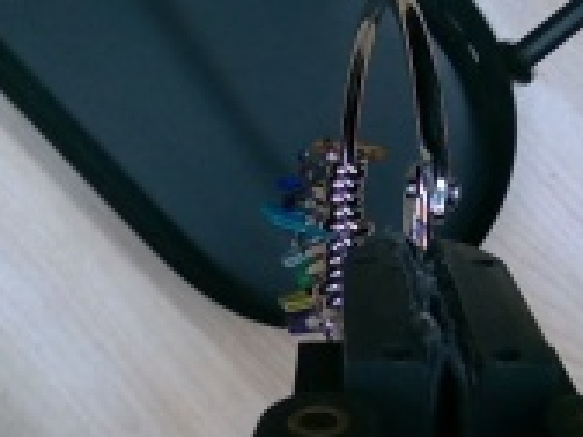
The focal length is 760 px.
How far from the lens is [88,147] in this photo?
314 millimetres

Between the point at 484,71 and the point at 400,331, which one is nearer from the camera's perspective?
the point at 400,331

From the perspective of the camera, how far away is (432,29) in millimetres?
316

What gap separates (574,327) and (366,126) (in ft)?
0.418

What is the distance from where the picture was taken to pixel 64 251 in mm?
316

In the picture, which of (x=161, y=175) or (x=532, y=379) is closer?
(x=532, y=379)

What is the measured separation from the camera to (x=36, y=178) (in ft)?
1.036

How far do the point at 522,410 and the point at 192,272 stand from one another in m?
0.244

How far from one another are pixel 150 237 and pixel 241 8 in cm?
10.0

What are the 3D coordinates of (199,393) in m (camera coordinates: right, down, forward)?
(-0.038, 0.074, 0.317)

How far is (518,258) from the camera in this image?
1.053ft

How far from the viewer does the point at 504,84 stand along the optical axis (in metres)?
0.311

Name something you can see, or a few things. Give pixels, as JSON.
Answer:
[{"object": "tags", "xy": [314, 234]}, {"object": "ring", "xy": [393, 105]}]

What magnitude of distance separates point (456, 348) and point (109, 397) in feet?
0.837

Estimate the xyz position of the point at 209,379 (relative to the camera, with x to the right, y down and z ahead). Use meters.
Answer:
(-0.034, 0.069, 0.317)

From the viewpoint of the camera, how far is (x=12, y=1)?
1.026 ft

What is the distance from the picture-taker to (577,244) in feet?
1.056
